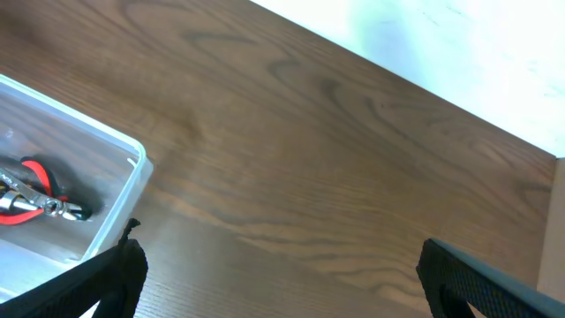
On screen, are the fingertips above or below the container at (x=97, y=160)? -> below
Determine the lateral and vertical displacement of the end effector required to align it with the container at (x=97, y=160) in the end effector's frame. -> 9.8 in left, 3.6 in down
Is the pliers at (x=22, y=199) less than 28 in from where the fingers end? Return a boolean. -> true
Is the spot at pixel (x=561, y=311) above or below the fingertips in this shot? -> below
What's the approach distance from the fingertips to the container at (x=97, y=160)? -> 10.8 in
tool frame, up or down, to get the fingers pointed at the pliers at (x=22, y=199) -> down
